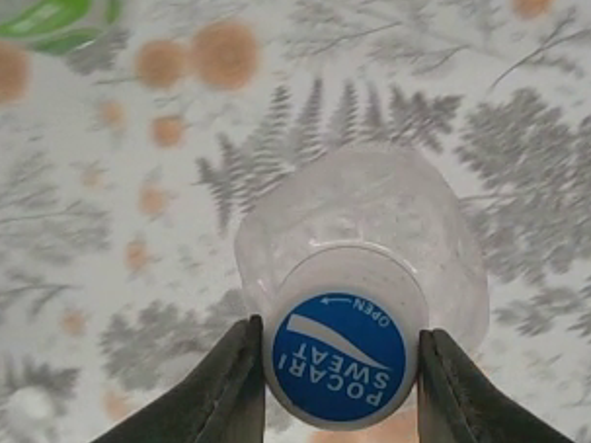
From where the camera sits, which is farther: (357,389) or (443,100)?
(443,100)

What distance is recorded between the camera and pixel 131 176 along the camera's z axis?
0.473 metres

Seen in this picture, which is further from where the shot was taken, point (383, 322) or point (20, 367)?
point (20, 367)

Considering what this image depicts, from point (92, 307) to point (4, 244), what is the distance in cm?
7.0

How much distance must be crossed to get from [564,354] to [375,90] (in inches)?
7.15

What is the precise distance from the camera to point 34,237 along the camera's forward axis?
493 millimetres

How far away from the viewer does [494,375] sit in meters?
0.428

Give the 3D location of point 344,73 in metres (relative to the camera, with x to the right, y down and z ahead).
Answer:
(0.028, -0.084, 0.435)

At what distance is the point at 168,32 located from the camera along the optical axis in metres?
0.460

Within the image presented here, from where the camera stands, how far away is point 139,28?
1.522 ft

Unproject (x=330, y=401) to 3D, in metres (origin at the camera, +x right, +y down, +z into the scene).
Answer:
(0.005, 0.024, 0.102)

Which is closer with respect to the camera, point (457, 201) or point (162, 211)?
point (457, 201)

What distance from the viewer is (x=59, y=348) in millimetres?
495

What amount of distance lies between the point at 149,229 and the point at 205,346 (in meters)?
0.079

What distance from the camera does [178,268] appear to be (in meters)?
0.470

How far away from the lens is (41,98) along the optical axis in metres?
0.483

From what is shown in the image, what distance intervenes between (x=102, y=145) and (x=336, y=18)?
0.528 feet

